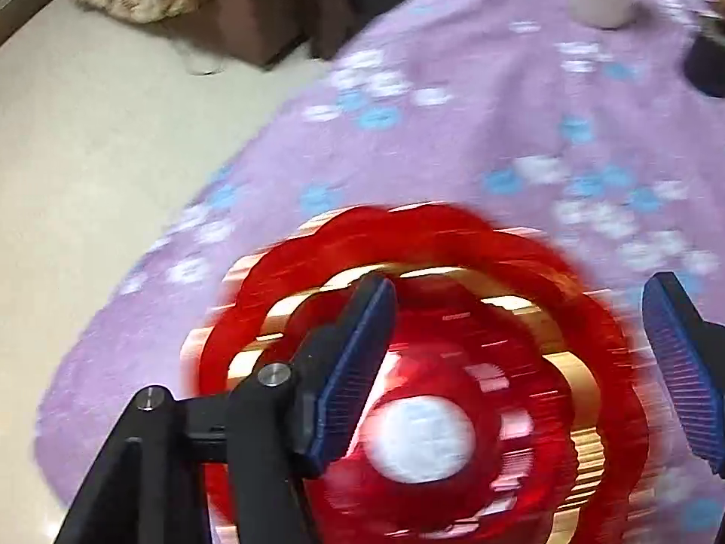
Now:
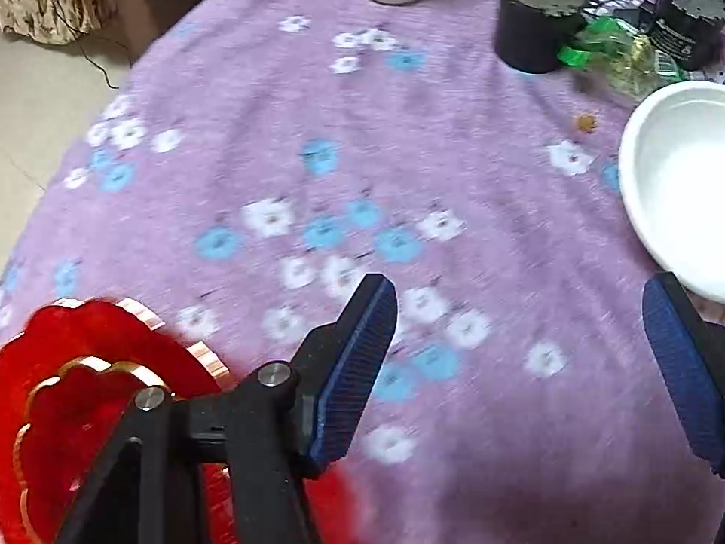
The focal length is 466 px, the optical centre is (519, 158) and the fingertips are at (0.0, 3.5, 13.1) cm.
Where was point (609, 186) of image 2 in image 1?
out of view
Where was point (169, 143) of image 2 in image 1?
[436, 98]
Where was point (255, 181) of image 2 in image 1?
[526, 140]
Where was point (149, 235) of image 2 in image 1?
[427, 170]
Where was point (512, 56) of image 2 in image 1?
[701, 80]
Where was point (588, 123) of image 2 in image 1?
out of view
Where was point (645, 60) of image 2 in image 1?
out of view
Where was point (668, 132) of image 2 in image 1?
out of view
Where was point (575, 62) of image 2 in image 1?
out of view
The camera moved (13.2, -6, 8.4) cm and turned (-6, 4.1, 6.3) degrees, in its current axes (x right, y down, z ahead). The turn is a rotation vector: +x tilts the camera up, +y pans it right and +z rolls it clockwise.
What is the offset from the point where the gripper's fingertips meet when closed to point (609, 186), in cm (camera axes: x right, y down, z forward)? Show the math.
Match in image 1: out of view, so can't triangulate
Depth ≈ 28.0 cm
Right of the camera = (x − centre x) × depth / focal length = (609 − 519) × 28.0 / 466 = 5.4 cm
Down from the camera = (y − centre y) × depth / focal length = (186 − 158) × 28.0 / 466 = 1.7 cm
From the fingertips = (right, down, depth) − fingertips = (5.4, 1.7, 28.0) − (0.0, 3.5, 13.1) = (5.4, -1.8, 14.9) cm
Between the fingers? no
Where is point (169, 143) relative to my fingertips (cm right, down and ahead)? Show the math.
Match in image 1: (436, 98)
Lens distortion: too large to triangulate
Depth ≈ 23.5 cm
Right of the camera ≈ -22.2 cm
Down from the camera ≈ -1.0 cm
From the fingertips = (right, down, depth) − fingertips = (-22.2, -1.0, 23.5) − (0.0, 3.5, 13.1) = (-22.2, -4.5, 10.4) cm
Between the fingers? no
